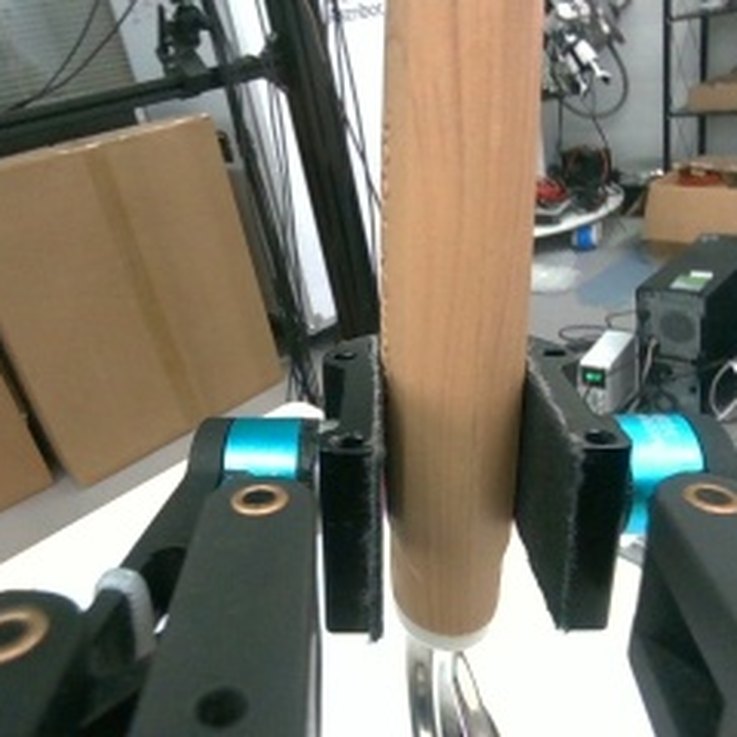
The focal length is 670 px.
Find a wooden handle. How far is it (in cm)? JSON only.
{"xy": [462, 47], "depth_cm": 7.7}
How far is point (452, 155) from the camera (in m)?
0.082
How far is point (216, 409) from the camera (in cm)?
226.8
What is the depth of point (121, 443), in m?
2.056
